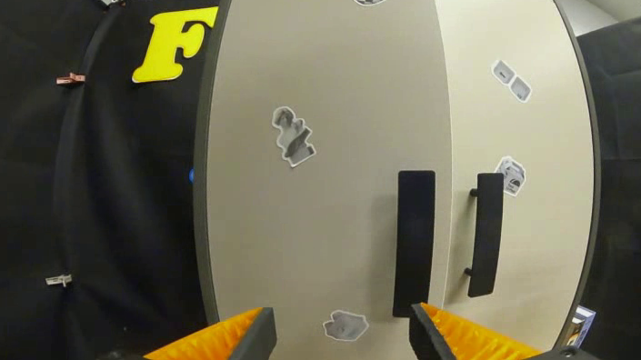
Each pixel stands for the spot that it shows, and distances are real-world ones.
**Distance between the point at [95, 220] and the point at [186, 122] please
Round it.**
Around 47 cm.

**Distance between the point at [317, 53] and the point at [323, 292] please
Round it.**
Around 26 cm.

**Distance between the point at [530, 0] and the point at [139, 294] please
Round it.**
Around 125 cm.

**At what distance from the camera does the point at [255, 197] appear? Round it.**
It's about 28 cm away.

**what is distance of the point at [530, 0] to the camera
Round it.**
26 cm or so.

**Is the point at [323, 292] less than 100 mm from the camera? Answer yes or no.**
no

